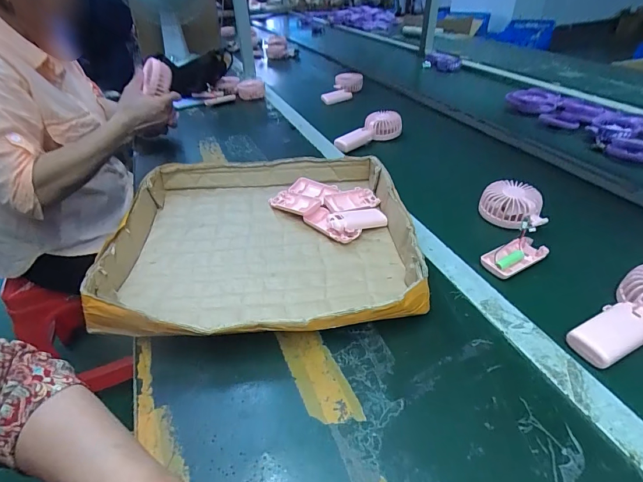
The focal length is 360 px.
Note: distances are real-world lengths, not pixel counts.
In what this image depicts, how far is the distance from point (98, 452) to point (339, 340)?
25.1 cm

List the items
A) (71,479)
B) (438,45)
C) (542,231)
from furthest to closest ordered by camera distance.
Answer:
(438,45), (542,231), (71,479)

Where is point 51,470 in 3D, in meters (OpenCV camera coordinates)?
(-0.181, 0.154, 0.237)

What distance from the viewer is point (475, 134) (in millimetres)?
943

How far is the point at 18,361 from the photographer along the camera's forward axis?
0.942 ft

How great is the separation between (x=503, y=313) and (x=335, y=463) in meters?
0.263

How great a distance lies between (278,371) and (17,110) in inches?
25.47

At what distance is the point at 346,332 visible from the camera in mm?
424

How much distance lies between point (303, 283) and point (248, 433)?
0.197 metres

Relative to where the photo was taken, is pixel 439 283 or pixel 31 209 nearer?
pixel 439 283

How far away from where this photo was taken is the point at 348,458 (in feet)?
1.044

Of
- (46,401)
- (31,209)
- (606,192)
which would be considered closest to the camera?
(46,401)

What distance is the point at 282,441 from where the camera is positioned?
33.3cm

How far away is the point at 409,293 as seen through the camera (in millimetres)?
388

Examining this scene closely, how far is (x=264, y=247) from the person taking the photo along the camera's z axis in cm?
54.9

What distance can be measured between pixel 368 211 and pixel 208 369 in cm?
34.5

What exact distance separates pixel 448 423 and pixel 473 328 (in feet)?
0.414

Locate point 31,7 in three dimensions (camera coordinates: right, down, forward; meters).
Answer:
(-0.550, -0.442, 0.667)

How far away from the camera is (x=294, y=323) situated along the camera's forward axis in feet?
1.229

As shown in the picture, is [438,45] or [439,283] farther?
[438,45]

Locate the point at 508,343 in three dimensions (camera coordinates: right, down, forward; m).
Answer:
(0.209, 0.115, 0.410)

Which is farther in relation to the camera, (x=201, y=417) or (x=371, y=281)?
(x=371, y=281)

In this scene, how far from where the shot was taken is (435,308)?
1.468 ft
